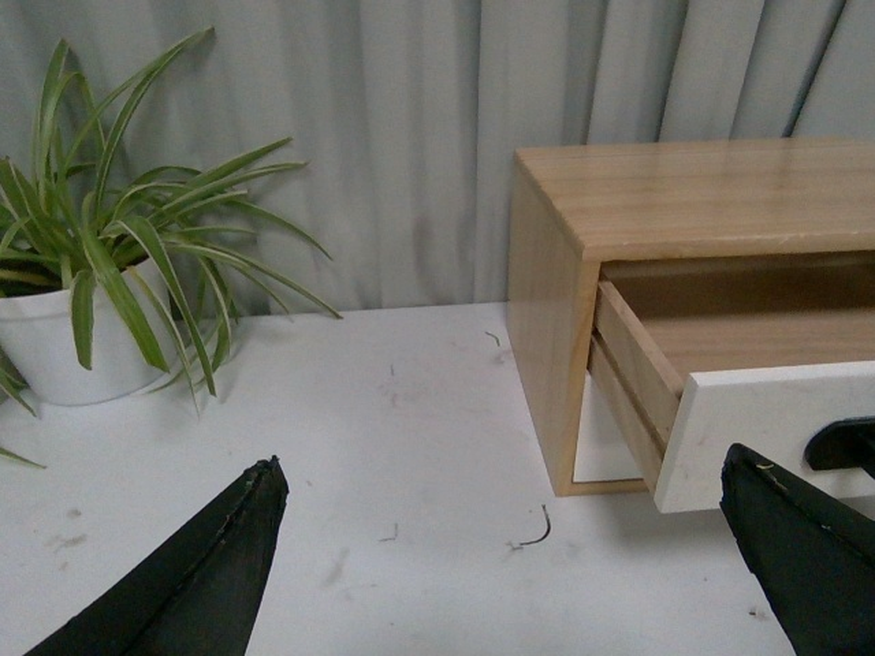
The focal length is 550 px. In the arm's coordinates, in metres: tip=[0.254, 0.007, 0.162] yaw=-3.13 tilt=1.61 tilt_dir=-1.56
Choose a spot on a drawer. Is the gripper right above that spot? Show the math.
Drawer: at (715, 354)
Going straight down, the gripper lands: below the picture
Error right in the picture ~ 0.190 m
Error up in the picture ~ 0.248 m
Picture right, in the arm's axes = (cos(yaw), sin(yaw)) = (cos(-3.13), sin(-3.13)) = (-1.000, -0.012)
Picture up, in the arm's axes = (-sin(yaw), cos(yaw)) = (0.012, -1.000)
Move = error right * picture right + error up * picture up = 0.190 * (-1.000, -0.012) + 0.248 * (0.012, -1.000) = (-0.187, -0.250) m
New position = tip + move = (0.254, 0.007) + (-0.187, -0.250) = (0.067, -0.243) m
Length of the move = sqrt((-0.187)**2 + (-0.250)**2) = 0.312 m
Lined up (within 0.02 m)? 0.312 >= 0.02, so no
